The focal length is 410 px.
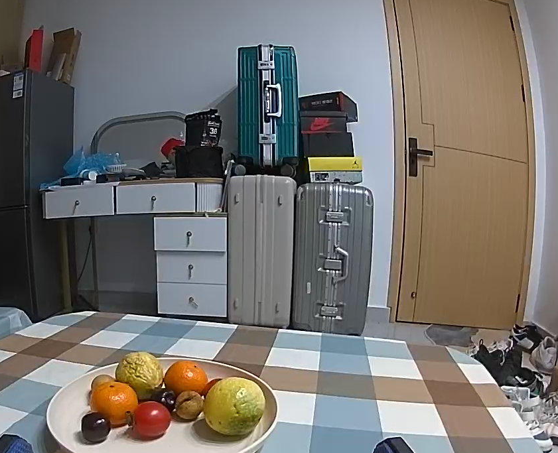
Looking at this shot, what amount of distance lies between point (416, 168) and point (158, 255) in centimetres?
153.2

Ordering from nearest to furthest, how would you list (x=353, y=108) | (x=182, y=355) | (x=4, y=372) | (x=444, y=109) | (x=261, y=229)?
(x=4, y=372) < (x=182, y=355) < (x=261, y=229) < (x=353, y=108) < (x=444, y=109)

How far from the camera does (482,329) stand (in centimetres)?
231.4

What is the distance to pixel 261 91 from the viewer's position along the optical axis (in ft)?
6.123

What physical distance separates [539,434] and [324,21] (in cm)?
231.7

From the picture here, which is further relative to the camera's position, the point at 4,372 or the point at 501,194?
the point at 501,194

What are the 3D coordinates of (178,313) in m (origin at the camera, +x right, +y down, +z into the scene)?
(-0.490, 0.419, 1.907)

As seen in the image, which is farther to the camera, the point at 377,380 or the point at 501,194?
the point at 501,194

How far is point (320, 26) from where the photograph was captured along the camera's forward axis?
89.84 inches

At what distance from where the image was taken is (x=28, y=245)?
186.2cm

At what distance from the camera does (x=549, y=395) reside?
46.50 inches

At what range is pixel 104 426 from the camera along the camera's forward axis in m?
0.269

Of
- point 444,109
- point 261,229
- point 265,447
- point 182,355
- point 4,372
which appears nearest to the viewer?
point 265,447

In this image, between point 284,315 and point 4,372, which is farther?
point 284,315

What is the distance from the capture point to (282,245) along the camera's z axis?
184.8 cm

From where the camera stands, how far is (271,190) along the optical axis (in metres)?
1.838

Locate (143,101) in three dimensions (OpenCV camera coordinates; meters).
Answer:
(-0.782, -0.802, 2.341)

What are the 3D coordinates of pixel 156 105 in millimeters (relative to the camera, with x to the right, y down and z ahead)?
(-698, -764, 2340)

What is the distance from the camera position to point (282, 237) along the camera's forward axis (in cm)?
184.4

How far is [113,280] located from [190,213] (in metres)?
0.845

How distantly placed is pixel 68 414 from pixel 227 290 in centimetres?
160.1

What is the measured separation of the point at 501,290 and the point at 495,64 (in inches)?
57.00

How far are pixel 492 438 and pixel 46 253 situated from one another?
7.368 ft
